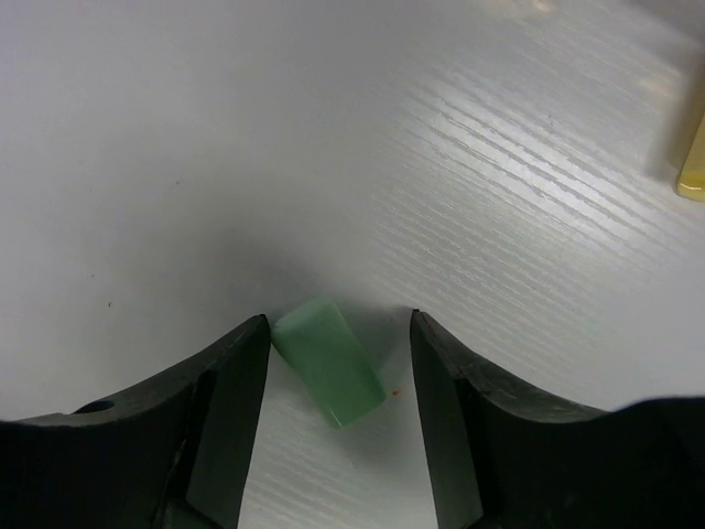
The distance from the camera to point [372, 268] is 15.1 centimeters.
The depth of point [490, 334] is 15.5 centimeters.
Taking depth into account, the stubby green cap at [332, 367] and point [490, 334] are 5.7 centimeters apart.
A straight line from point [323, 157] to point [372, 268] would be 4.1 centimeters long.
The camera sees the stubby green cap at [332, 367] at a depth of 14.6 centimeters.
